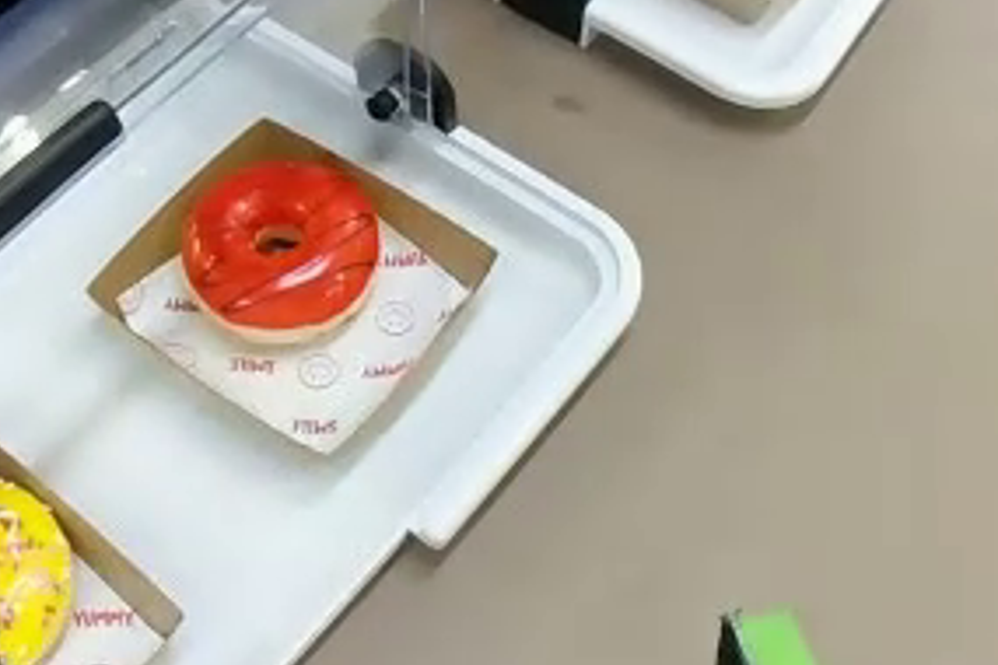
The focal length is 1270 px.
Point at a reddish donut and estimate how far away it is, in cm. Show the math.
Pixel: (278, 239)
Endpoints: (183, 252), (376, 252)
Size in the image = 376 - 183 = 193 px
Physical size ~ 8.7 cm
Distance = focal length * physical size / size in the image = 1270 * 8.7 / 193 = 57.2 cm
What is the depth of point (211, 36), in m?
0.446
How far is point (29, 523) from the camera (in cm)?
50.8
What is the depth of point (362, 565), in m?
0.507
